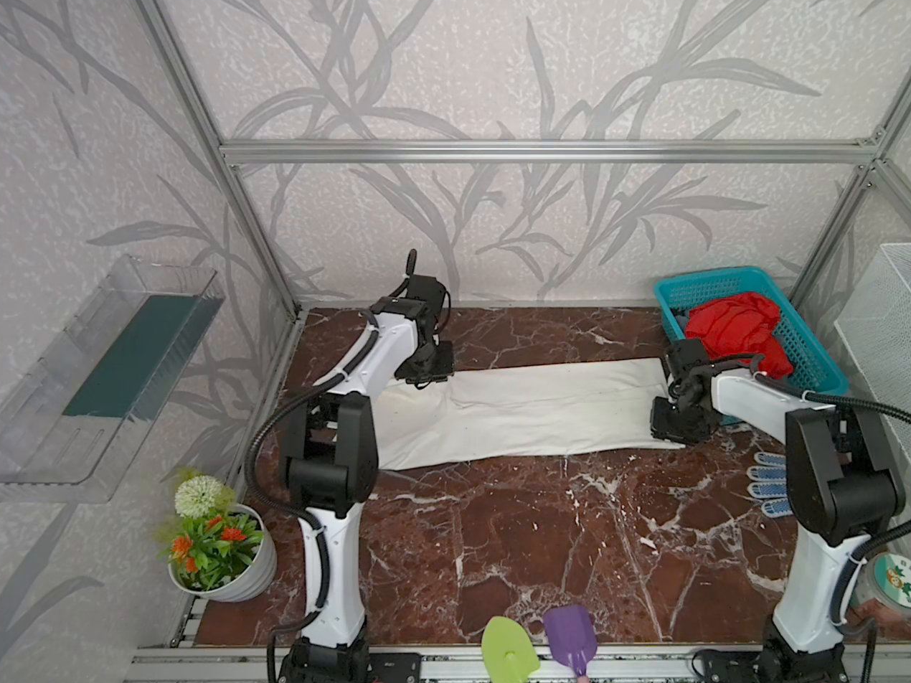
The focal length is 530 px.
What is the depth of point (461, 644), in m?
0.79
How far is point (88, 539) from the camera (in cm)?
70.3
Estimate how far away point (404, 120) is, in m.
0.95
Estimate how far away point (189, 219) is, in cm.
92.2
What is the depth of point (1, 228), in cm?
58.2
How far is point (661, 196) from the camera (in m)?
1.08
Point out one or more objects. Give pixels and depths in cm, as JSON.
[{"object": "aluminium frame crossbar", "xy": [233, 153], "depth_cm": 95.8}, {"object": "aluminium front rail", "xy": [161, 682], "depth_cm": 76.5}, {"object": "purple toy shovel", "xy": [572, 633], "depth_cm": 78.3}, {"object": "green toy shovel", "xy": [509, 657], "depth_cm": 75.9}, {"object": "potted artificial flowers", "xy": [215, 547], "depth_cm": 71.5}]
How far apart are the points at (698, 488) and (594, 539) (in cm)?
21.6
